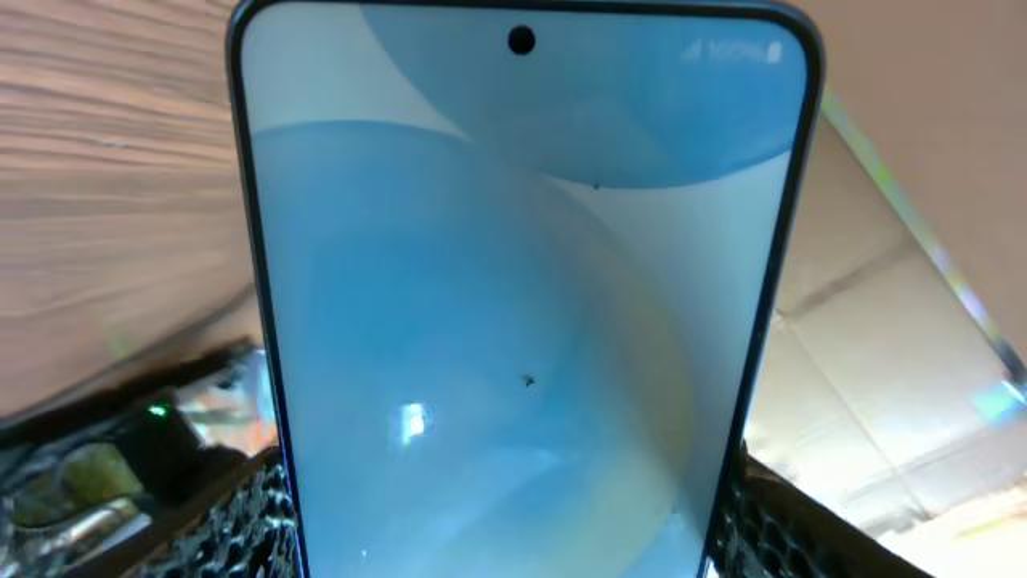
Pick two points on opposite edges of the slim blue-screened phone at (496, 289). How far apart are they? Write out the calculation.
Actual size ≈ 7.6 cm
Edge pixels: (259, 289), (774, 289)
Size in pixels = 774 − 259 = 515 px
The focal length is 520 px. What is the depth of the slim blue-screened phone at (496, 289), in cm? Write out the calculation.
Distance = focal length × actual size / size in pixels = 520 × 7.6 / 515 = 7.7 cm
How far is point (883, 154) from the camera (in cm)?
69.2
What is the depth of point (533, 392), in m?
0.08
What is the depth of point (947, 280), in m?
0.77
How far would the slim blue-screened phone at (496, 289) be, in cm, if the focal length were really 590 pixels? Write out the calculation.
Distance = focal length × actual size / size in pixels = 590 × 7.6 / 515 = 8.7 cm
